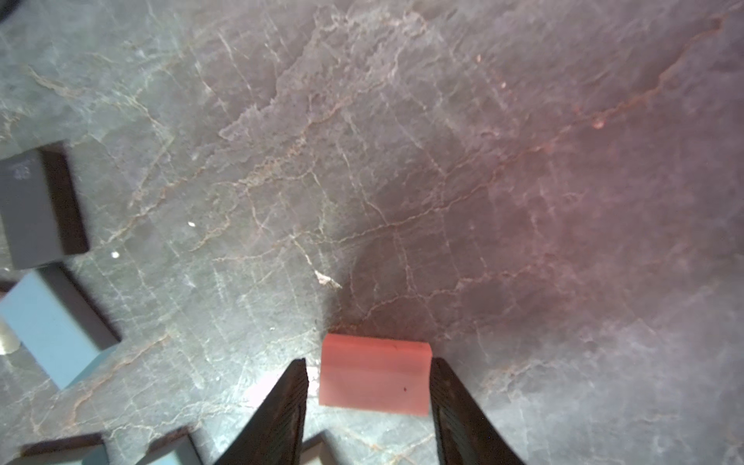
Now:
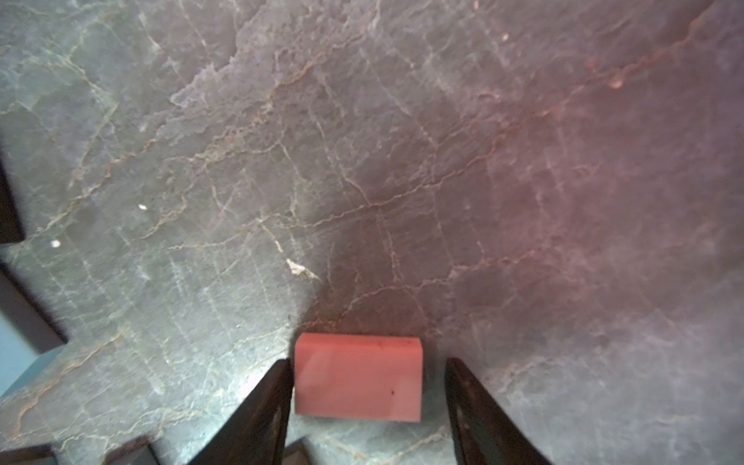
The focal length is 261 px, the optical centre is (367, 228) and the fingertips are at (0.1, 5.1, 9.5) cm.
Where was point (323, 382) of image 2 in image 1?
[343, 379]
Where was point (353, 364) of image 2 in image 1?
[373, 363]
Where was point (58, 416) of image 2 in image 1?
[109, 407]
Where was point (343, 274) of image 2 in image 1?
[363, 285]
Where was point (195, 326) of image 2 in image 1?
[234, 329]
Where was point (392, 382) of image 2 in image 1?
[404, 380]
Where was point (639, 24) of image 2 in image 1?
[617, 75]
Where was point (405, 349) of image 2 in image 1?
[416, 351]
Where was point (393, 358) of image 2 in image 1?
[406, 358]
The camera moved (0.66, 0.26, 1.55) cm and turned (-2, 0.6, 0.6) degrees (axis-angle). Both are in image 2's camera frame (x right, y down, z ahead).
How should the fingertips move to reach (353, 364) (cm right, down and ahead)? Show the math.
In image 1: (373, 363)
Lens distortion: small
With the camera's turn undone = (373, 363) rotated by (2, -0.6, -0.6) degrees = (372, 352)
Disparity in x = 372 - 353 = 19 px
Pixels from centre = 372 - 367 = 5 px
Depth = (focal length * move right - pixels from centre * move ahead) / disparity = (261 * 0.66 - 5 * 1.55) / 19 = (172.26 - 7.75) / 19 = 164.51 / 19 = 8.7 cm
Right of the camera ~ -0.4 cm
Down from the camera ~ 4.2 cm
From the fingertips = (right, down, depth) - fingertips = (-0.4, 4.2, 8.7) - (0.1, 5.1, 9.5) = (-0.5, -0.9, -0.8) cm
Is that point where the fingertips would close? maybe
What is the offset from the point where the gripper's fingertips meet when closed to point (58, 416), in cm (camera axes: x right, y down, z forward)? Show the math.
In image 1: (109, 407)
Lens distortion: small
With the camera's turn undone = (109, 407) rotated by (2, -0.6, -0.6) degrees = (111, 398)
Disparity in x = 111 - 58 = 53 px
Pixels from centre = 111 - 367 = -256 px
Depth = (focal length * move right - pixels from centre * move ahead) / disparity = (261 * 0.66 - (-256) * 1.55) / 53 = (172.26 - (-396.8)) / 53 = 569.06 / 53 = 10.7 cm
Right of the camera ~ -12.7 cm
Down from the camera ~ 7.2 cm
From the fingertips = (right, down, depth) - fingertips = (-12.7, 7.2, 10.7) - (0.1, 5.1, 9.5) = (-12.8, 2.1, 1.2) cm
Is that point where the fingertips would close? no
